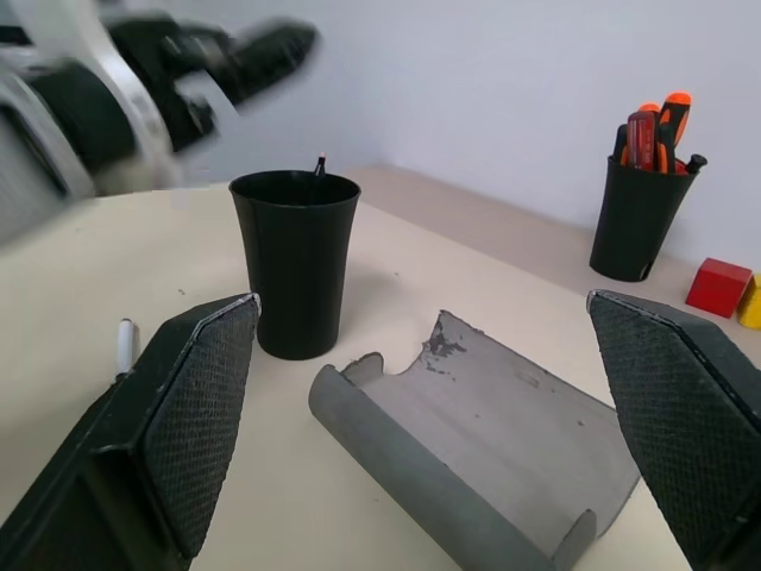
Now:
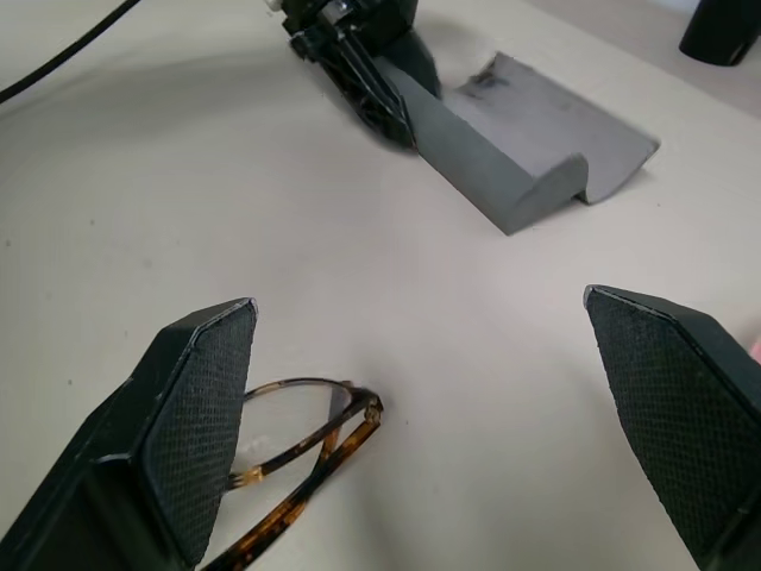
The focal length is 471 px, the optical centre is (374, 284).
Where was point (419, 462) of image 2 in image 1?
out of view
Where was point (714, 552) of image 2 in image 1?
on the gripper
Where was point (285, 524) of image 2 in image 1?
out of view
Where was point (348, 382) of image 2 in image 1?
out of view
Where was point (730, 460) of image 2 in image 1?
on the gripper
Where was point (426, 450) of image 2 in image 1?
out of view
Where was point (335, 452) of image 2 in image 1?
out of view
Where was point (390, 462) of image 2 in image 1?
out of view
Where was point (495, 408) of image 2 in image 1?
out of view
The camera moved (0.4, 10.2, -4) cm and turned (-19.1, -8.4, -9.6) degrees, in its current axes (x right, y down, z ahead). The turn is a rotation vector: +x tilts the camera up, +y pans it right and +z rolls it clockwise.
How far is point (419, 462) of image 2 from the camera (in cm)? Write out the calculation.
Match in image 1: out of view, so can't triangulate
Estimated depth ~ 16.6 cm
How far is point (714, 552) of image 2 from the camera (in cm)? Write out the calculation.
Match in image 1: it moves with the camera, so can't triangulate
Estimated depth ~ 6.4 cm
